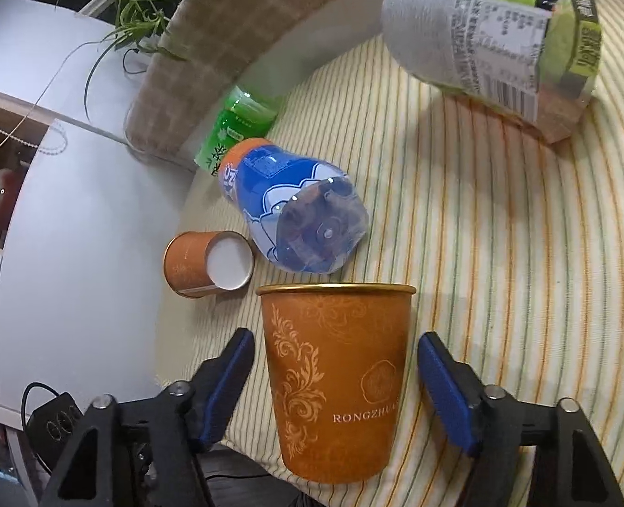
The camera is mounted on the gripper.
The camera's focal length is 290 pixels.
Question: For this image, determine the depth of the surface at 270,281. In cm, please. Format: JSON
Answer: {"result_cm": 23.4}

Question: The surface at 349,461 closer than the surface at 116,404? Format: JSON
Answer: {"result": false}

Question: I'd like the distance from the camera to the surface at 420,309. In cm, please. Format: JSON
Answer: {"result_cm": 13.3}

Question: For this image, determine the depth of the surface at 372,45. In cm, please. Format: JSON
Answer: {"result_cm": 22.8}

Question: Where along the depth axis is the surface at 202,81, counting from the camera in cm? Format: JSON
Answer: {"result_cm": 33.9}

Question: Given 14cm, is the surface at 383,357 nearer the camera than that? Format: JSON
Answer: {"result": true}

